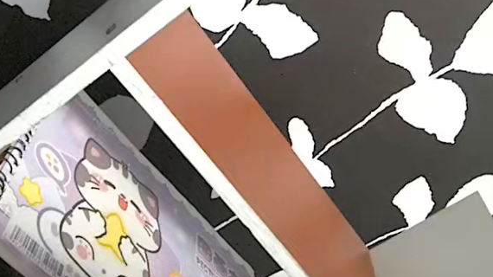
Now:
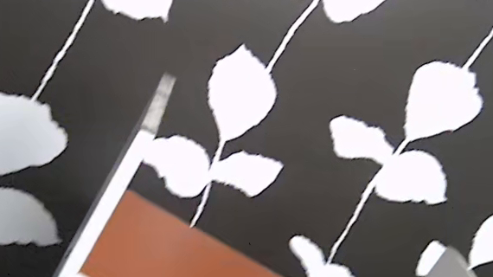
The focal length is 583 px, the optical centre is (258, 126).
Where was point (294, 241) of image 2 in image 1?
[293, 123]
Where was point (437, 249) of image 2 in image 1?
[421, 186]
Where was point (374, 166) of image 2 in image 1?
[406, 80]
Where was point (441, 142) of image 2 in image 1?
[479, 83]
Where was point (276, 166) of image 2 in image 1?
[311, 36]
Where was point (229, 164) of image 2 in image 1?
[265, 13]
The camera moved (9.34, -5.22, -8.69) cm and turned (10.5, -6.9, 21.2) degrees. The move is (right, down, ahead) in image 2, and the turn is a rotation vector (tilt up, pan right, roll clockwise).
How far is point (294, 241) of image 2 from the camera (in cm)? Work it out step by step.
Same point in image 1: (293, 123)
Lens distortion: small, but non-square pixels can throw off triangulation
Depth ≈ 75.7 cm
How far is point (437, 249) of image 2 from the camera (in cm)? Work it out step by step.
Same point in image 1: (421, 186)
Lens distortion: small, but non-square pixels can throw off triangulation
Depth ≈ 80.8 cm
